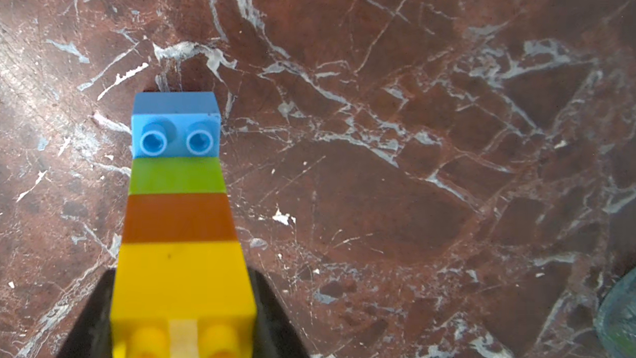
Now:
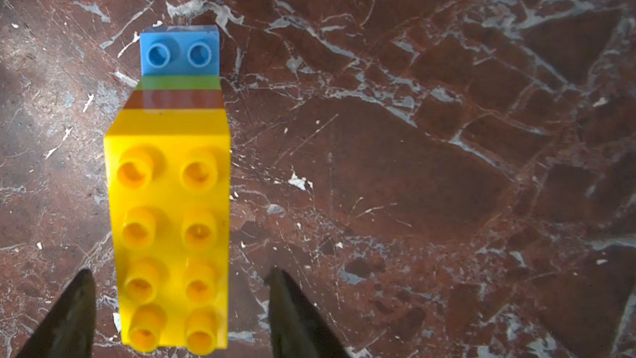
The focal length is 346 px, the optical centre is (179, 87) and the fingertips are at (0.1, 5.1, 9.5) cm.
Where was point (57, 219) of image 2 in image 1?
[31, 259]
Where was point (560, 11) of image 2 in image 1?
[540, 63]
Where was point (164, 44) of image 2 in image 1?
[160, 130]
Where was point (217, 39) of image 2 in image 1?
[216, 115]
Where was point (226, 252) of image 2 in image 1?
out of view
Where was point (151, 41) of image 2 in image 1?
[145, 125]
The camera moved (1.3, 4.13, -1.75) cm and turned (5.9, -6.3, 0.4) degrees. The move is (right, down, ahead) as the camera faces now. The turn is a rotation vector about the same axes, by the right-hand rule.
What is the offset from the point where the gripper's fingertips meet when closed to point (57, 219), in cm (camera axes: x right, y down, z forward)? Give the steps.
Same point in image 1: (31, 259)
Lens distortion: small
With the camera's turn undone = (31, 259) rotated by (-5.9, 6.3, -0.4) degrees = (68, 299)
Parallax in y = 299 - 219 = 80 px
Pixels from centre = 299 - 87 = 212 px
Depth = (focal length * move down - pixels from centre * move ahead) / parallax = (346 * 4.13 - 212 * (-1.75)) / 80 = (1428.98 - (-371)) / 80 = 1799.98 / 80 = 22.5 cm
Right of the camera ~ -7.9 cm
Down from the camera ~ 8.0 cm
Offset = (right, down, depth) - fingertips = (-7.9, 8.0, 22.5) - (0.1, 5.1, 9.5) = (-8.0, 2.9, 13.0) cm
Between the fingers? no
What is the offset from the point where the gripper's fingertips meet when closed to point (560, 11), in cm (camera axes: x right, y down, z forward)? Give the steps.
Same point in image 1: (540, 63)
Lens distortion: small
With the camera's turn undone = (540, 63) rotated by (-5.9, 6.3, -0.4) degrees = (629, 95)
Parallax in y = 95 - 11 = 84 px
Pixels from centre = 95 - 87 = 8 px
Depth = (focal length * move down - pixels from centre * move ahead) / parallax = (346 * 4.13 - 8 * (-1.75)) / 84 = (1428.98 - (-14)) / 84 = 1442.98 / 84 = 17.2 cm
Right of the camera ~ 19.0 cm
Down from the camera ~ -3.5 cm
Offset = (right, down, depth) - fingertips = (19.0, -3.5, 17.2) - (0.1, 5.1, 9.5) = (18.9, -8.6, 7.7) cm
Between the fingers? no
